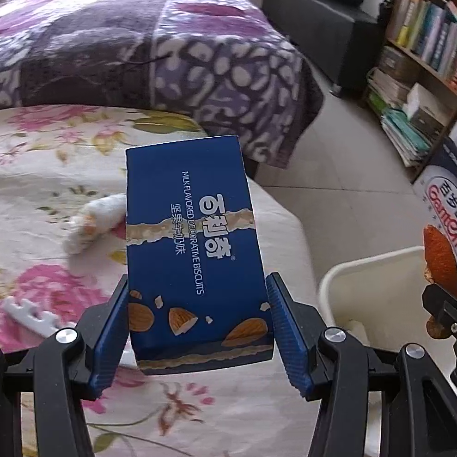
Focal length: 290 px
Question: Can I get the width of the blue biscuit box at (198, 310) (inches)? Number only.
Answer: 2.0

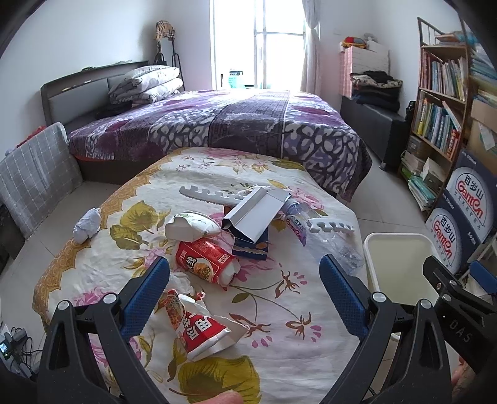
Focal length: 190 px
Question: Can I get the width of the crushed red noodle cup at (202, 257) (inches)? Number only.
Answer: 2.1

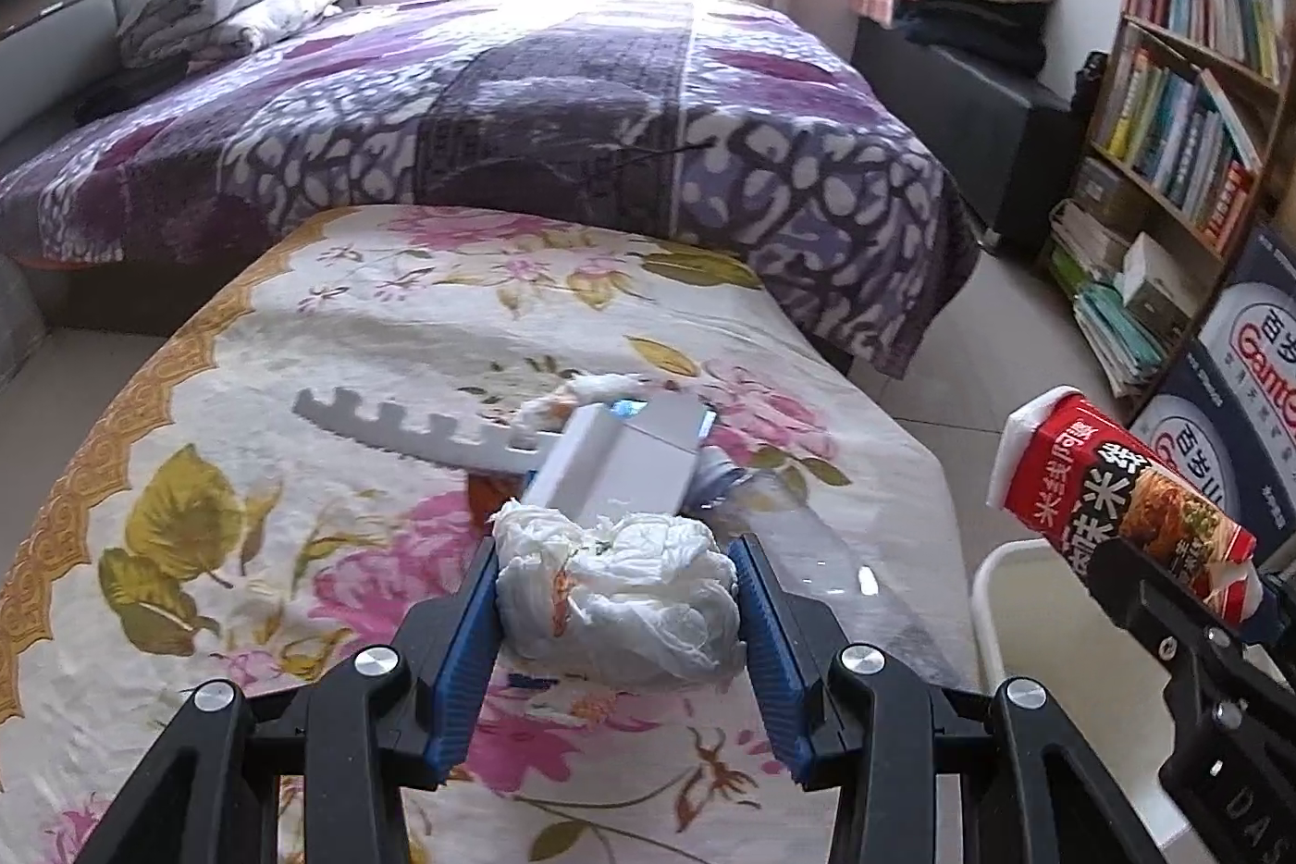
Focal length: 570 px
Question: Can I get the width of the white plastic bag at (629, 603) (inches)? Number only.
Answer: 1.7

